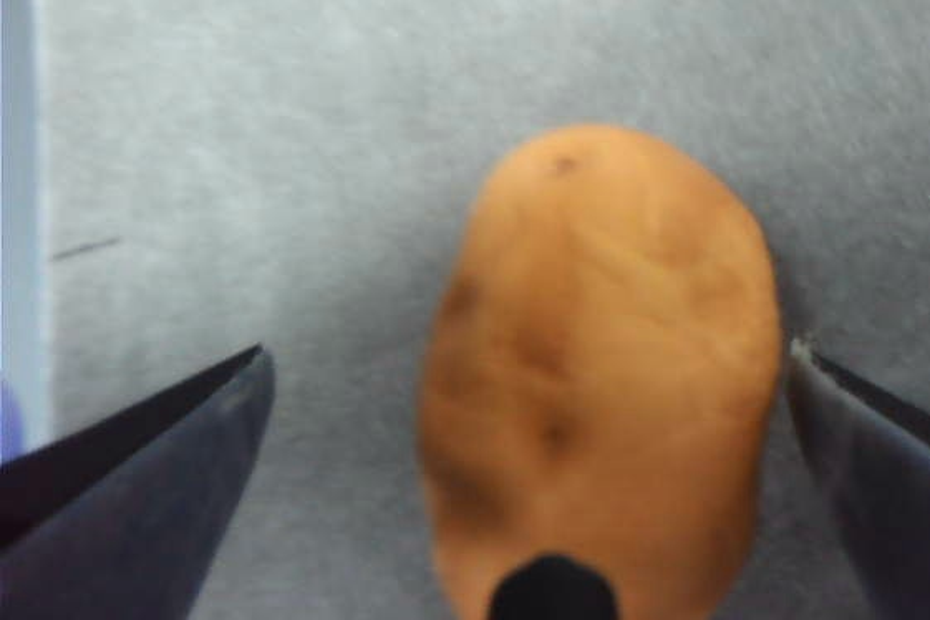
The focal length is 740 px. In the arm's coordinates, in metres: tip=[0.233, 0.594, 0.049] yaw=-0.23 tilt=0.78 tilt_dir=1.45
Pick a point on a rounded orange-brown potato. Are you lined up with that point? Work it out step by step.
Rounded orange-brown potato: at (605, 347)
Going straight down, the gripper lands at: (543, 363)
Offset right in the picture: about 0.011 m
Offset up in the picture: about -0.005 m (measured parallel to the ground, though from here the point appears above the landing spot)
Picture right, in the arm's axes = (cos(yaw), sin(yaw)) = (cos(-0.23), sin(-0.23)) = (0.974, -0.228)
Picture up, in the arm's axes = (-sin(yaw), cos(yaw)) = (0.228, 0.974)
Move = offset right * picture right + offset up * picture up = 0.011 * (0.974, -0.228) + (-0.005) * (0.228, 0.974) = (0.010, -0.007) m
New position = tip + move = (0.233, 0.594) + (0.010, -0.007) = (0.243, 0.587) m
Length of the move = sqrt(0.010^2 + (-0.007)^2) = 0.012 m
Lined up (within 0.02 m)? 0.012 < 0.02, so yes
